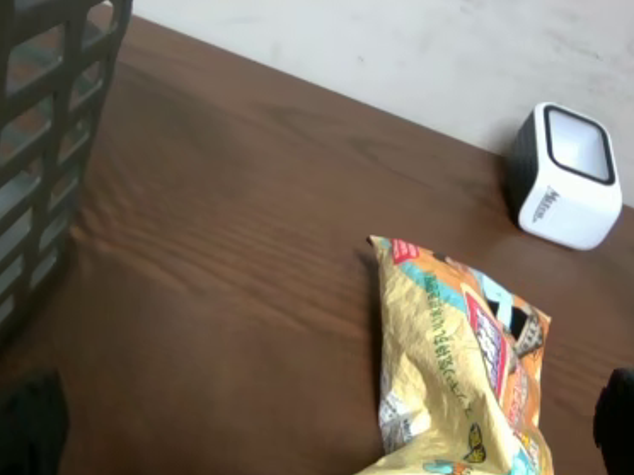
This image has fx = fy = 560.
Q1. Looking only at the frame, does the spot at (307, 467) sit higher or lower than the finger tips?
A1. The spot at (307, 467) is lower in the frame.

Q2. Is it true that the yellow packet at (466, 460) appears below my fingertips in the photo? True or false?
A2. True.

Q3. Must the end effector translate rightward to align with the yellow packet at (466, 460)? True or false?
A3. true

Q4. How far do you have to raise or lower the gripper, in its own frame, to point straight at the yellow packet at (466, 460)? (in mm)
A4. Go 114 mm down.

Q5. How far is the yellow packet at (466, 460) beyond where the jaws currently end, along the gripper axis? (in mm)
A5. Still 80 mm.

